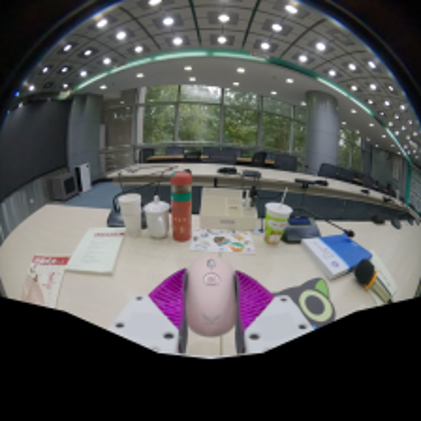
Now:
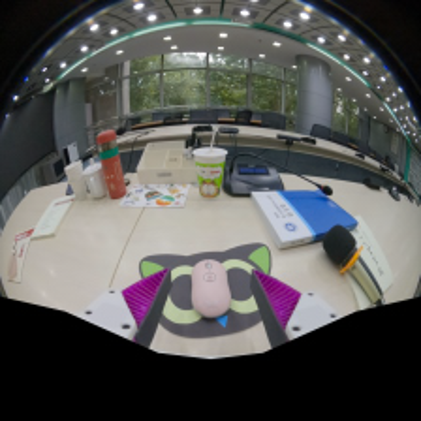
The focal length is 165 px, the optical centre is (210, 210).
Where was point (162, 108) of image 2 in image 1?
[176, 141]
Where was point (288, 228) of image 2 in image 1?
[334, 265]
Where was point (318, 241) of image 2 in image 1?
[351, 271]
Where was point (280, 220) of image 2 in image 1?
[328, 260]
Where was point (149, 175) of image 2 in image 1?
[212, 221]
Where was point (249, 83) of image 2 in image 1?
[260, 122]
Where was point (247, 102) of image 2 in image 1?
[256, 140]
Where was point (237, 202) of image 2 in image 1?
[292, 247]
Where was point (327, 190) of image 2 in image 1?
[351, 233]
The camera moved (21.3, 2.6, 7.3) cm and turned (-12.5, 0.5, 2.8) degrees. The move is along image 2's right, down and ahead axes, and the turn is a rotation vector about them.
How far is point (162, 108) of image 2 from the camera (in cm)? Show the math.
In image 1: (176, 141)
Lens distortion: too large to triangulate
Estimated depth ≈ 418.4 cm
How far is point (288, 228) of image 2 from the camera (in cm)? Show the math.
In image 1: (334, 265)
Lens distortion: too large to triangulate
Estimated depth ≈ 33.1 cm
